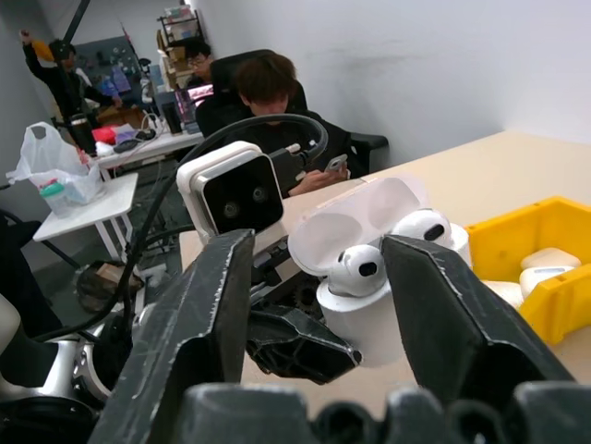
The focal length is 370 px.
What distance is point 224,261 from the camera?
2.83 inches

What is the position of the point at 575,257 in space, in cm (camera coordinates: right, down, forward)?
(29.5, 3.7, 37.5)

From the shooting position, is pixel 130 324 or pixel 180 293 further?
pixel 130 324

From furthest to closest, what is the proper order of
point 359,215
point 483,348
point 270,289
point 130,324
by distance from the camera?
point 130,324 > point 270,289 > point 359,215 > point 483,348

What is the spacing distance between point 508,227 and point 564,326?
0.112 meters

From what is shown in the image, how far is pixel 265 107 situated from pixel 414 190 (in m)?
1.262

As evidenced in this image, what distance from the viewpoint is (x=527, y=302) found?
0.288m

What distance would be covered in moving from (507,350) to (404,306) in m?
0.028

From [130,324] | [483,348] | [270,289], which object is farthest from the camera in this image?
[130,324]

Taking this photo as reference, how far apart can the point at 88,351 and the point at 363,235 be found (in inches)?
10.62

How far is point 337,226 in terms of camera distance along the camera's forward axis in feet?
0.370

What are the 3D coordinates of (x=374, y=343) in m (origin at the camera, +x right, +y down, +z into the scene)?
(0.026, 0.038, 0.113)

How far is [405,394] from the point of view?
0.050m

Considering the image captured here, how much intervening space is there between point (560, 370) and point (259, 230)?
150 mm

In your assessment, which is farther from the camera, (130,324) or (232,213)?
(130,324)

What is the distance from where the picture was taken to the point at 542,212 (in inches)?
15.20

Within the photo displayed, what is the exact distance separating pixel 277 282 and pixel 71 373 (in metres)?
0.215

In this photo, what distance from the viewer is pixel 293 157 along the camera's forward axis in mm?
212

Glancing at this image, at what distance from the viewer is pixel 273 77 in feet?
4.185

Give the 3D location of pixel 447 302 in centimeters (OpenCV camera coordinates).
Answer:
(2.8, 1.5, 6.6)

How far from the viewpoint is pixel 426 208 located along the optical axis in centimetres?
11.4

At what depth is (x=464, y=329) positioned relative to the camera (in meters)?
0.061

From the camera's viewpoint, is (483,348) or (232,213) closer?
(483,348)
